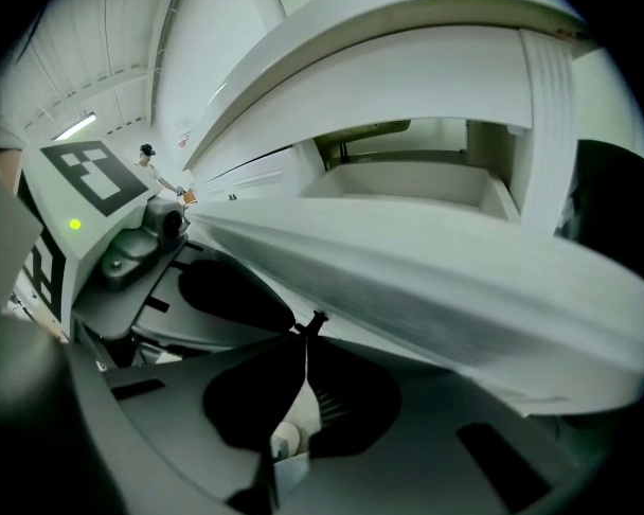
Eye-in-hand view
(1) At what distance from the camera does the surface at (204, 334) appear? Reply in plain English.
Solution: Roughly 7.0 cm from the viewpoint.
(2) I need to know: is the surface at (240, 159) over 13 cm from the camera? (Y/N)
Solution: Y
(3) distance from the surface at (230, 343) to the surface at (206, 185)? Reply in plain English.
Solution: They're about 65.6 cm apart.
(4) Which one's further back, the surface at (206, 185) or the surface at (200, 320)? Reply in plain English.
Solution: The surface at (206, 185) is deeper.
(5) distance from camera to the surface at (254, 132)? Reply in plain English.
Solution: 22.8 cm, roughly.
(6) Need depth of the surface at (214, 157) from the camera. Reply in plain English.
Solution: Approximately 34.8 cm.
